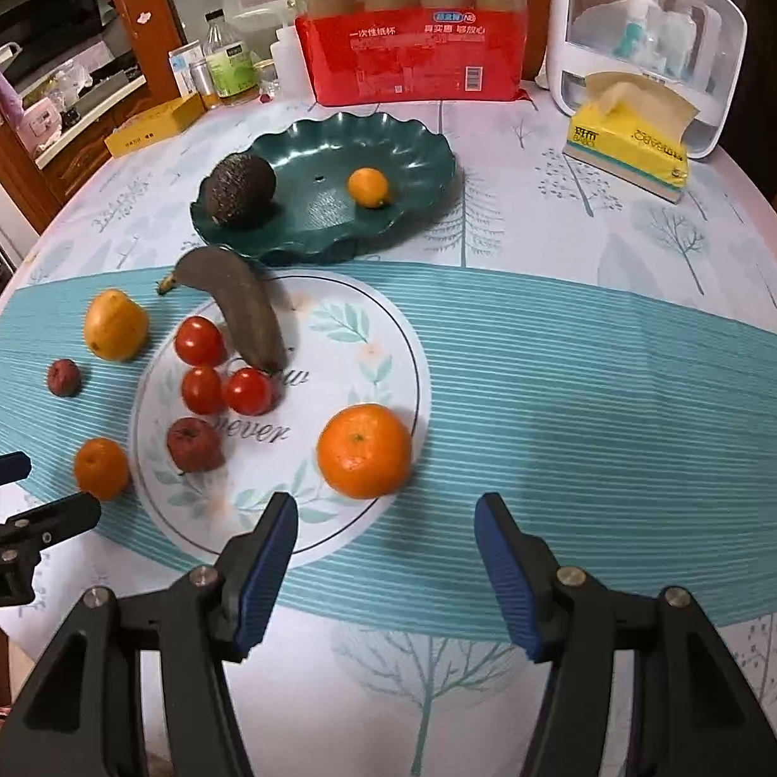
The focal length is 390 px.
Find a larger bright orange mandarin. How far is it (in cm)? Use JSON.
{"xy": [364, 448], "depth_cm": 17.0}
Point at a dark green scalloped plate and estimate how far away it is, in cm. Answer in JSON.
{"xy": [312, 213], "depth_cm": 29.3}
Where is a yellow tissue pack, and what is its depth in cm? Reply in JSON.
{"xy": [631, 122], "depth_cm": 25.8}
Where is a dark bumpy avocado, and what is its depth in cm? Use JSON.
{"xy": [242, 182], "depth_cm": 25.8}
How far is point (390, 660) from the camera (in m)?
0.156
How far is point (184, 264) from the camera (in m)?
0.257
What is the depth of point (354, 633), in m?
0.164
